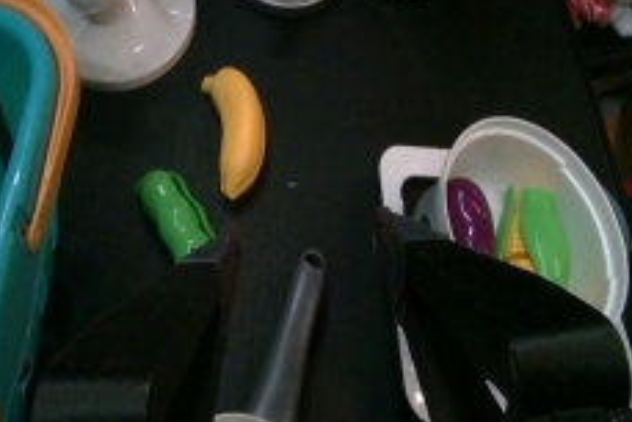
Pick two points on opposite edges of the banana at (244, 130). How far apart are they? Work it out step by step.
Physical span ~ 3.0 cm
Endpoints: (221, 135), (265, 127)
Span in the image = sqrt((265 - 221)**2 + (135 - 127)**2) = 45 px
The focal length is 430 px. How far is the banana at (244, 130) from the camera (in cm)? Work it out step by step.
Distance = focal length * physical span / span in the image = 430 * 3.0 / 45 = 28.7 cm
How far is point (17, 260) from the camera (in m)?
0.16
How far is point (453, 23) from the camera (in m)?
0.41
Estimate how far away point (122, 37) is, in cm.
32.2
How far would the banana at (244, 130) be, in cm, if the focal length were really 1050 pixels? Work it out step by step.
Distance = focal length * physical span / span in the image = 1050 * 3.0 / 45 = 70.0 cm
